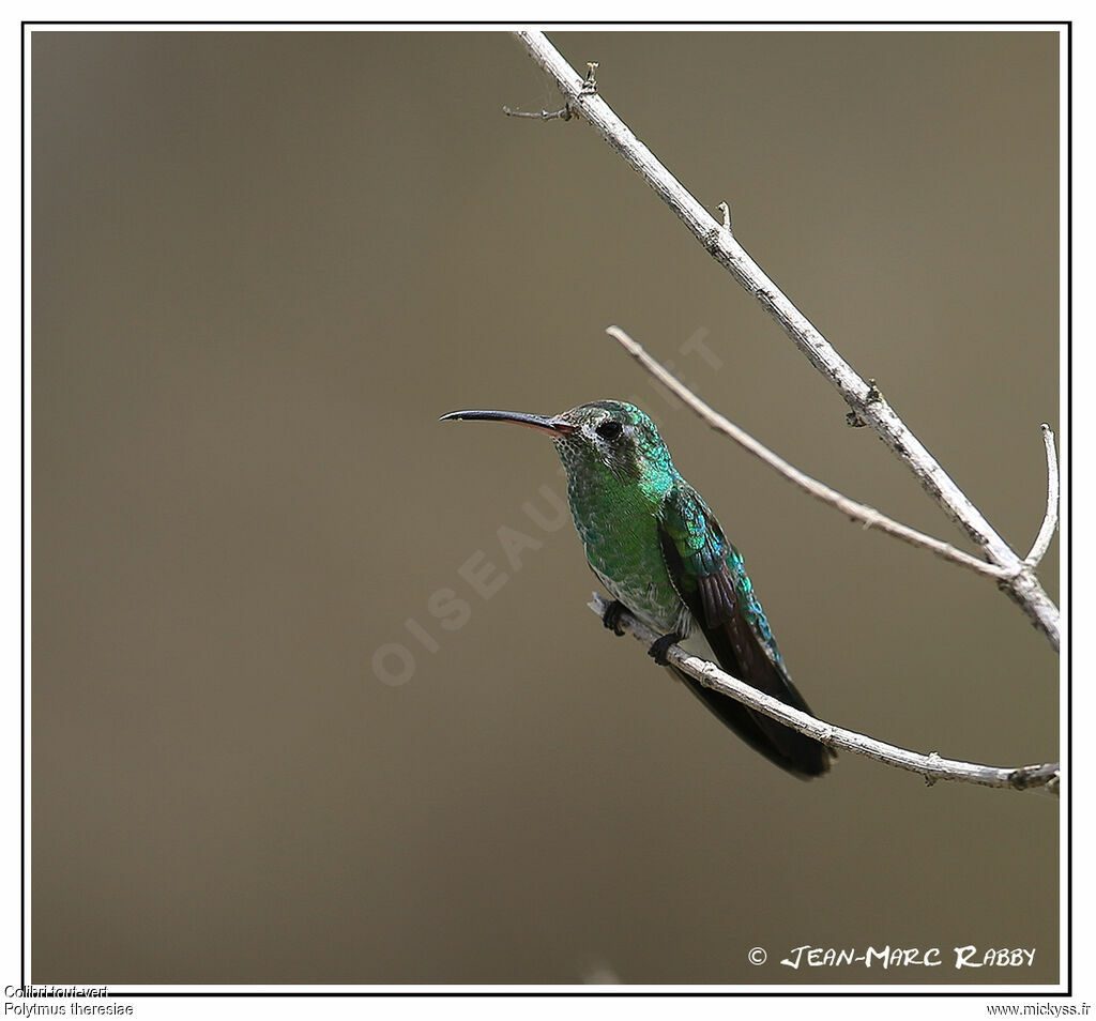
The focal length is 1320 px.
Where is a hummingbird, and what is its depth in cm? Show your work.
Location: (672, 564)
Edges: (566, 413), (813, 775)
Apparent size = √((813 - 566)² + (775 - 413)²) = 438 px
True size ≈ 7.4 cm
Distance from the camera = focal length · true size / apparent size = 1320 · 7.4 / 438 = 22.3 cm
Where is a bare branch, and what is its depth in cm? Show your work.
Location: (801, 334)
Edges: (523, 32), (1059, 641)
Apparent size = √((1059 - 523)² + (641 - 32)²) = 811 px
True size ≈ 10.6 cm
Distance from the camera = focal length · true size / apparent size = 1320 · 10.6 / 811 = 17.3 cm
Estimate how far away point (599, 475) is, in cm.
22.1
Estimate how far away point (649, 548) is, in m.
0.23
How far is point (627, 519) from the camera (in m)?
0.22
